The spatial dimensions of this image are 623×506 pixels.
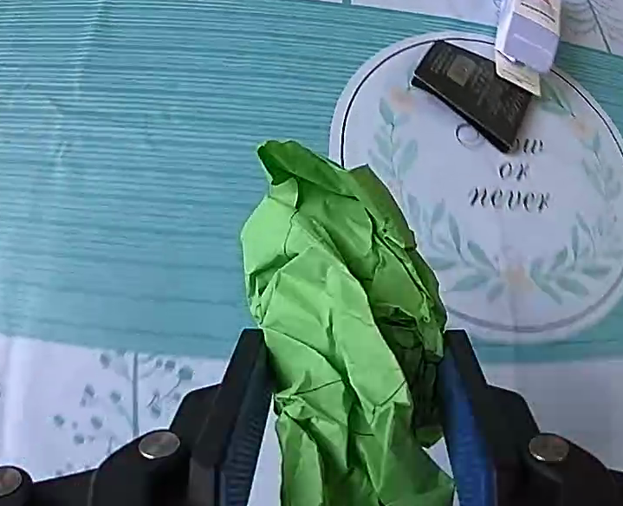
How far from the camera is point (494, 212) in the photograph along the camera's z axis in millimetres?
281

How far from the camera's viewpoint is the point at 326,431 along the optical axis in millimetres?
99

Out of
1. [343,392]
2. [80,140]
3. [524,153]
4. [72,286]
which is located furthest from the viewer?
[524,153]

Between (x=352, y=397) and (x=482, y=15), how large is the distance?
325 mm

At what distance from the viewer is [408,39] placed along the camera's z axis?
31.8 cm

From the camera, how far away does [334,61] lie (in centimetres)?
30.5

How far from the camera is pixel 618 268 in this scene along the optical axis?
278 millimetres

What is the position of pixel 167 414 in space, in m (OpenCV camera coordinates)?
(-0.065, 0.073, 0.227)

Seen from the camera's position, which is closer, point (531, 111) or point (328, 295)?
point (328, 295)

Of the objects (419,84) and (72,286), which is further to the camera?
(419,84)

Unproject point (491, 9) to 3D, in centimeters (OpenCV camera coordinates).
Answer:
(12.9, -17.5, 34.0)

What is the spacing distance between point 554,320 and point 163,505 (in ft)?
0.80

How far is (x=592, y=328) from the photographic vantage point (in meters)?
0.26

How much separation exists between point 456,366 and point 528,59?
247 millimetres

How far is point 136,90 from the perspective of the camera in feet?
0.93

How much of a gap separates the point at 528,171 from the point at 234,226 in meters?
0.17

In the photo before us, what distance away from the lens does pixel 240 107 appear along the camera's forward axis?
0.29 metres

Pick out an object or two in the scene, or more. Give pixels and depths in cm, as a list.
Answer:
- crumpled green paper (340, 319): 10.5 cm
- table (72, 113): 27.3 cm
- flat black packet (474, 94): 29.0 cm
